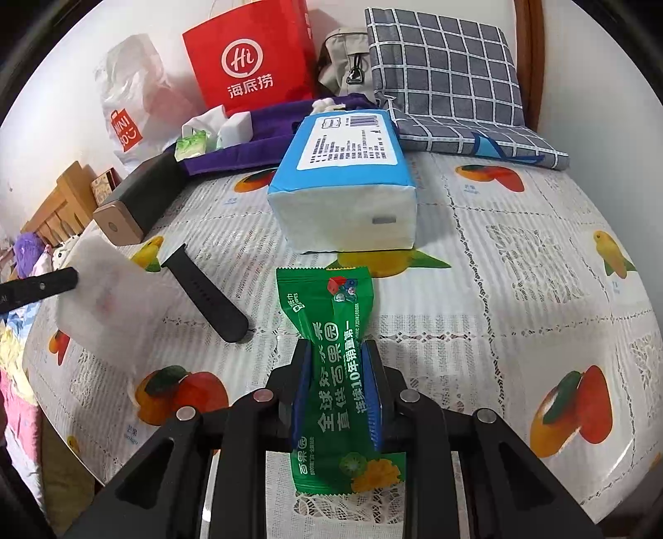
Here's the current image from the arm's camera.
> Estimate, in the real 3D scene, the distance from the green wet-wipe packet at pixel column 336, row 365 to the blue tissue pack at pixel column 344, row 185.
9.5 centimetres.
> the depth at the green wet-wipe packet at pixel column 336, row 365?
11.6 centimetres.
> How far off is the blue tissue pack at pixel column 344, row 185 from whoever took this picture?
13.6 centimetres.
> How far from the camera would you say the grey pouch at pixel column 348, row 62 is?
33.6 centimetres.
